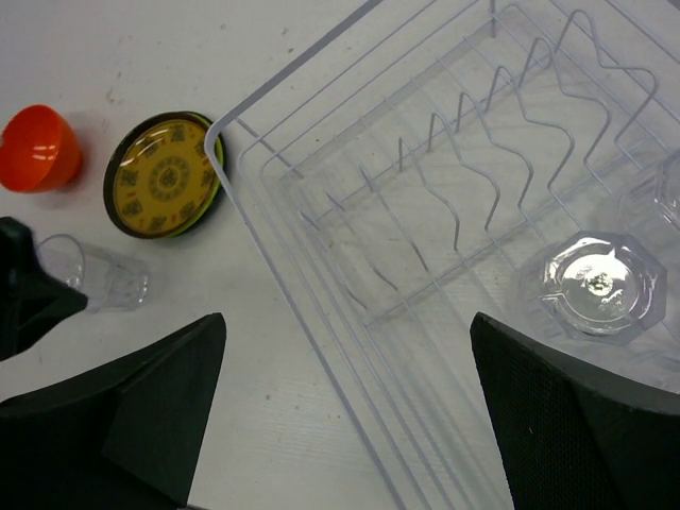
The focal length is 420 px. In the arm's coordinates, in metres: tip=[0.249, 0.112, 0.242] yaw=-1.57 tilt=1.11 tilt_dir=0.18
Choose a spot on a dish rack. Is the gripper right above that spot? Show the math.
Dish rack: pixel (471, 138)
Going straight down, the gripper lands at: (437, 331)
Gap right in the picture ≈ 0.038 m
Gap up in the picture ≈ 0.174 m
Picture right, in the arm's axes = (cos(yaw), sin(yaw)) = (cos(-1.57), sin(-1.57)) = (0.001, -1.000)
Picture up, in the arm's axes = (-sin(yaw), cos(yaw)) = (1.000, 0.001)
Move = gap right × picture right + gap up × picture up = 0.038 × (0.001, -1.000) + 0.174 × (1.000, 0.001) = (0.174, -0.038) m
Target = tip + move = (0.249, 0.112) + (0.174, -0.038) = (0.423, 0.074) m
Length of the move = √(0.174² + (-0.038)²) = 0.178 m
Lined up (within 0.02 m)? 0.178 ≥ 0.02, so no
